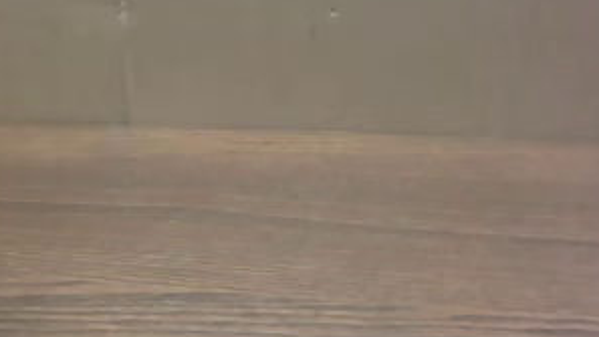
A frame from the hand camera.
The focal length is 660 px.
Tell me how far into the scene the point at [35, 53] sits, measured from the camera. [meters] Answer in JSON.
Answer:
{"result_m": 0.605}
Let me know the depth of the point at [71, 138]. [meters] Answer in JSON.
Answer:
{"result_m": 0.601}
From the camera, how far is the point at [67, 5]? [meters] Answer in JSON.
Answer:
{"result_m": 0.583}
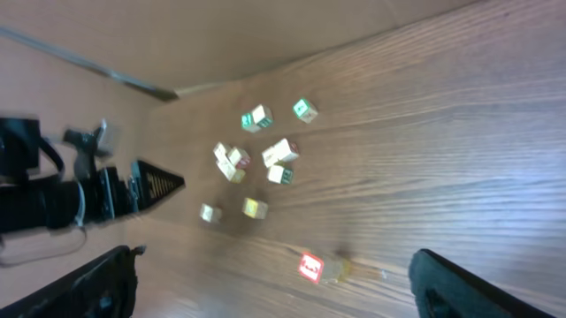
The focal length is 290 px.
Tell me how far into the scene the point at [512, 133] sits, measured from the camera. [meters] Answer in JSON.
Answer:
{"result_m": 0.345}
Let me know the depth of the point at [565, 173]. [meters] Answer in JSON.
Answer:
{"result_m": 0.308}
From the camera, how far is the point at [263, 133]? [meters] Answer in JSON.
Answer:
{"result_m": 0.624}
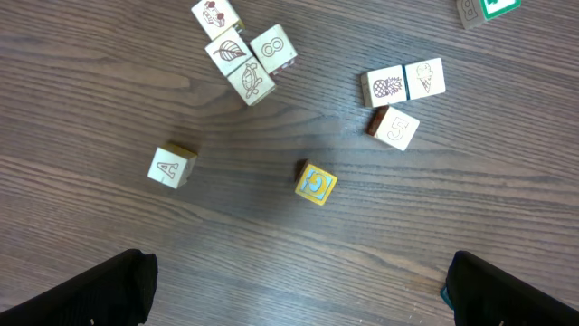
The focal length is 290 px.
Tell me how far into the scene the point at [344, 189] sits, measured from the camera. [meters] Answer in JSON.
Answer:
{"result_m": 0.297}
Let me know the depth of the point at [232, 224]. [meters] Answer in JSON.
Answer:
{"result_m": 0.307}
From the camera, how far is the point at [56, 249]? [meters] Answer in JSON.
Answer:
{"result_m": 0.318}
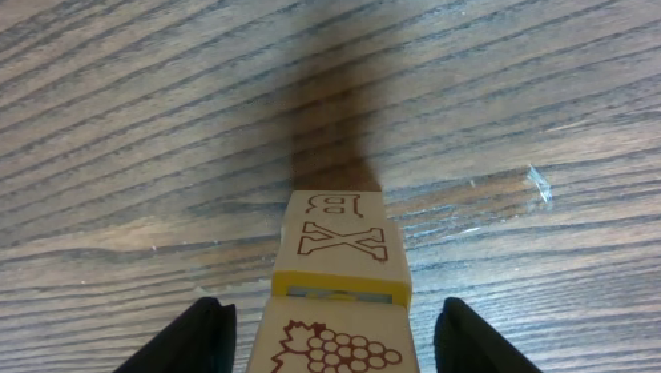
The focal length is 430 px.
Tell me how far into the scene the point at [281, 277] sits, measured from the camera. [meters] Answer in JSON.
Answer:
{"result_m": 0.098}
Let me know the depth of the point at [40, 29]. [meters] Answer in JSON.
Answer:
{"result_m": 0.135}
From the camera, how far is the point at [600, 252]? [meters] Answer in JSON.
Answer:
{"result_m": 0.151}
